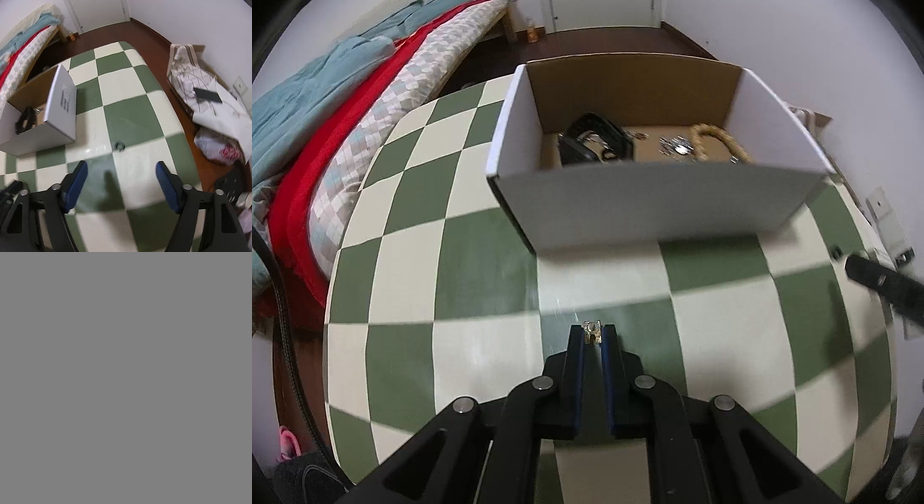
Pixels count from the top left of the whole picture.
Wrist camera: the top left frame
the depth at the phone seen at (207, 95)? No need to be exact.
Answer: 45 cm
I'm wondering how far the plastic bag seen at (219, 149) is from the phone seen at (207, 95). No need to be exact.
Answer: 25 cm
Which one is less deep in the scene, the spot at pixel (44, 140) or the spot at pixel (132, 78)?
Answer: The spot at pixel (44, 140)
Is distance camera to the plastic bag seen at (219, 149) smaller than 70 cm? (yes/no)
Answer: Yes
